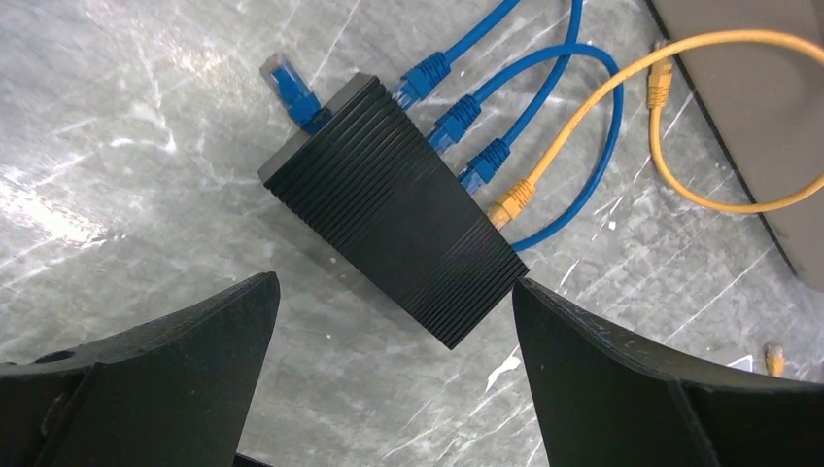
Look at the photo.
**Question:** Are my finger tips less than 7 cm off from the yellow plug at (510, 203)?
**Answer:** Nope

